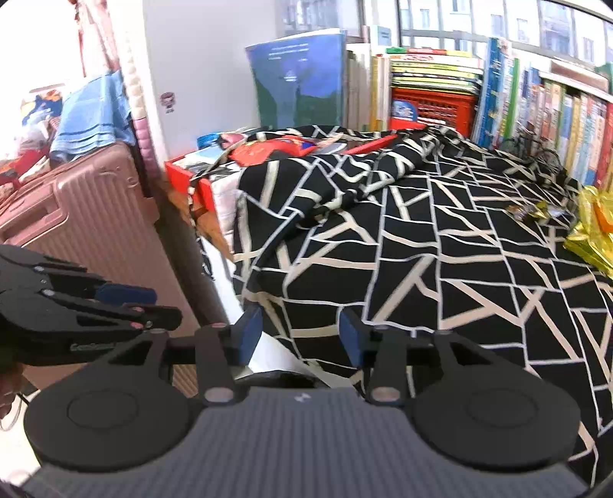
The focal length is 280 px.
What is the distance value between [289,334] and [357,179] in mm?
220

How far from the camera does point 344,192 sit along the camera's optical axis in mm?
360

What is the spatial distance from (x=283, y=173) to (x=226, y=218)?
0.083 m

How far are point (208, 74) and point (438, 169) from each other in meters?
0.476

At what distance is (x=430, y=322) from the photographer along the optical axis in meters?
0.211

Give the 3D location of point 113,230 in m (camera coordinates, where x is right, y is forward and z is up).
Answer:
(-0.336, 0.427, 0.026)

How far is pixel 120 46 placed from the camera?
378mm

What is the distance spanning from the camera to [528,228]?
11.79 inches

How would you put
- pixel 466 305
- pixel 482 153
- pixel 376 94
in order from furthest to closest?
1. pixel 376 94
2. pixel 482 153
3. pixel 466 305

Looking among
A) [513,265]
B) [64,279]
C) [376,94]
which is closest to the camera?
[64,279]

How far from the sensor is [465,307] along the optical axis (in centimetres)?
21.7

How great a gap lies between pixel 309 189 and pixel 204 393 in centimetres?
29.4

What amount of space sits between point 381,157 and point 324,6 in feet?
1.886

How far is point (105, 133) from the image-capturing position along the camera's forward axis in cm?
46.4

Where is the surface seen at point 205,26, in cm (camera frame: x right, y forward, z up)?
(-19.0, 41.1, 42.4)

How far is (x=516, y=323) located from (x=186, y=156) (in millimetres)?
572

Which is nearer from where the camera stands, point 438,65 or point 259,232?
point 259,232

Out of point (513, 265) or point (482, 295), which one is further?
point (513, 265)

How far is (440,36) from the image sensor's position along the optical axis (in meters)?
0.694

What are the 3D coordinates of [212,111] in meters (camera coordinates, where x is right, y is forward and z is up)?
(-0.184, 0.512, 0.268)

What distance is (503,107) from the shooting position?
0.472 m

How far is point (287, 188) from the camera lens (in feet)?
1.065

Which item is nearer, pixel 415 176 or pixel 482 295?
pixel 482 295
